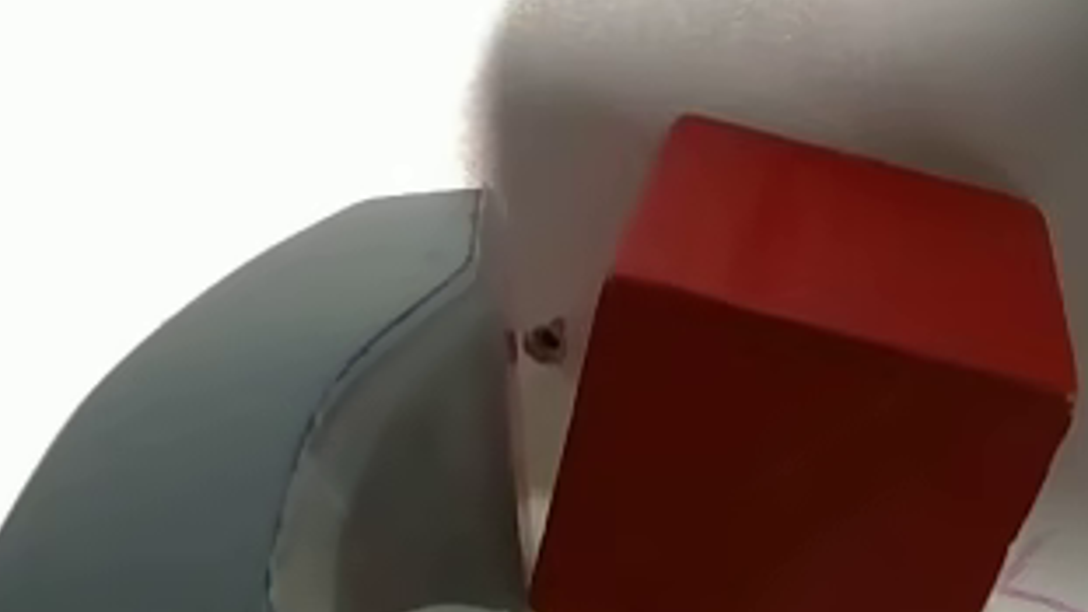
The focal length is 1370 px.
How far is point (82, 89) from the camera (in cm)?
16.8
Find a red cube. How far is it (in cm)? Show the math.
Location: (806, 414)
Edge pixels: (585, 356), (1039, 486)
Size in pixels = √((1039 − 585)² + (486 − 356)²) = 472 px
Actual size ≈ 3.8 cm
Distance from the camera = focal length × actual size / size in pixels = 1370 × 3.8 / 472 = 11.0 cm
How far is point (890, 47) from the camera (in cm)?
13.9
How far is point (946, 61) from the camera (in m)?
0.14
